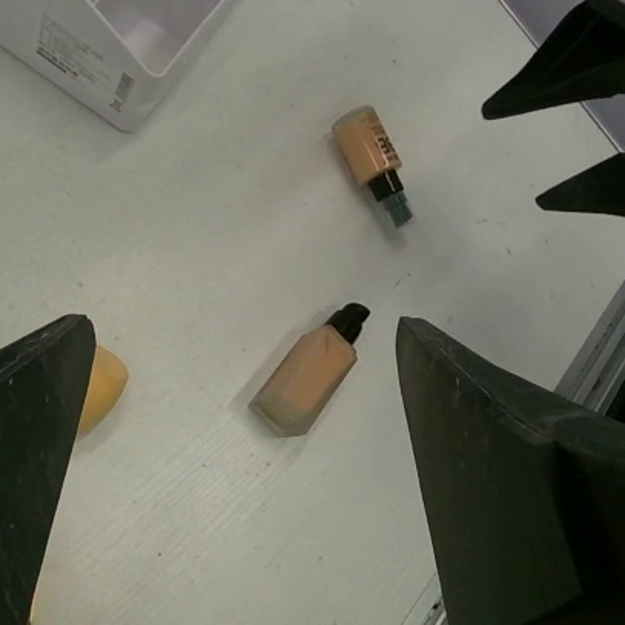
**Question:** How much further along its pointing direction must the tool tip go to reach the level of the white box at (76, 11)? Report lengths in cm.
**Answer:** roughly 22.9 cm

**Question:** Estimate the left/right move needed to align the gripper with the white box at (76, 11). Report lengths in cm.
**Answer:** left 9.8 cm

